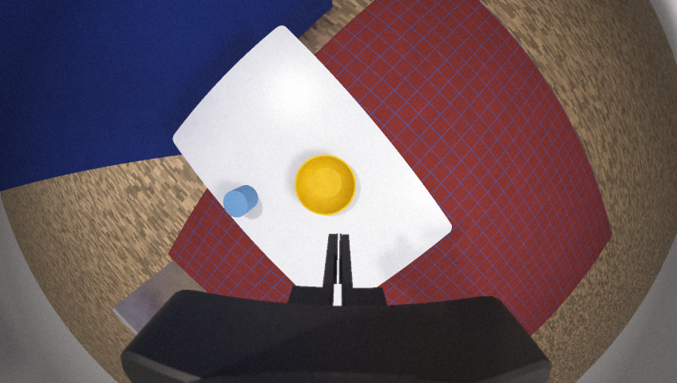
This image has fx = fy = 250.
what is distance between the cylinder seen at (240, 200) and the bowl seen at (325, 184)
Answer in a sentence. Measured in 3D, the distance from the cylinder seen at (240, 200) to the bowl seen at (325, 184) is 5.9 in.
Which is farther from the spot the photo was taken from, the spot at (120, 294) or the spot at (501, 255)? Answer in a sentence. Of the spot at (120, 294) and the spot at (501, 255), the one farther from the camera is the spot at (120, 294).
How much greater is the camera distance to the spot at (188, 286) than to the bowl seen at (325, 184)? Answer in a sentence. The offset in depth of the spot at (188, 286) relative to the bowl seen at (325, 184) is 6.0 in.
